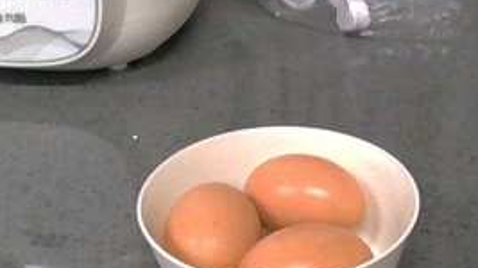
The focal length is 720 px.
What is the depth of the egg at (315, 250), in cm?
29.4
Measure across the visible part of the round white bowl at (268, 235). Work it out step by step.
Physical span ≈ 10.9 cm
Edges: (145, 235), (407, 235)
Span in pixels = 407 - 145 = 262 px
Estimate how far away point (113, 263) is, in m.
0.338
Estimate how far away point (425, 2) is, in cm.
58.5
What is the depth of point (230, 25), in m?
0.619
